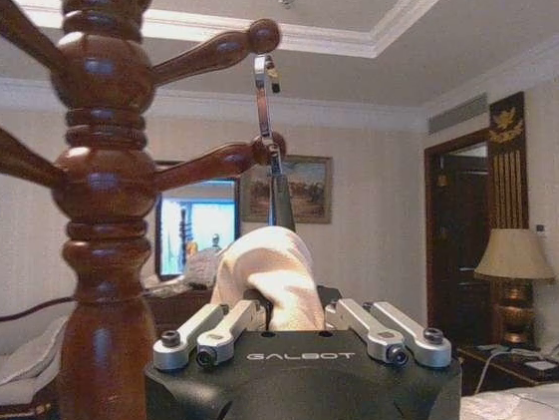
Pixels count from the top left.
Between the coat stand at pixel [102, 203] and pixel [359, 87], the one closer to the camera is the coat stand at pixel [102, 203].
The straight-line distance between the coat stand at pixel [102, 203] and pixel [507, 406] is 1.84 meters.
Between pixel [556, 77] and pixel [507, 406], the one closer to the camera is pixel [507, 406].
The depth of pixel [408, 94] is 3.49 meters.
